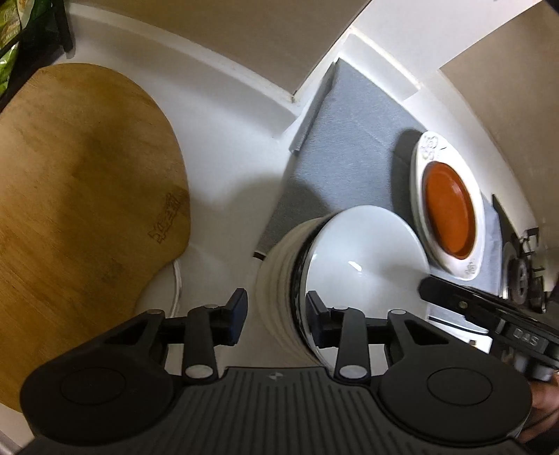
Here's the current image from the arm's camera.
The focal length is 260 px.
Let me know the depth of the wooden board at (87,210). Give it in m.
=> about 0.160 metres
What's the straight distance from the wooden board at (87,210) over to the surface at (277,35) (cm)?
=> about 18.7 centimetres
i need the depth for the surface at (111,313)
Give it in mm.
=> about 156 millimetres
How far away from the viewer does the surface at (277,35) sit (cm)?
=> about 14.0 centimetres
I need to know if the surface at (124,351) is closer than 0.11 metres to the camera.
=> yes
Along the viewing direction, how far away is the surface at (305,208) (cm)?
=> about 24.2 centimetres
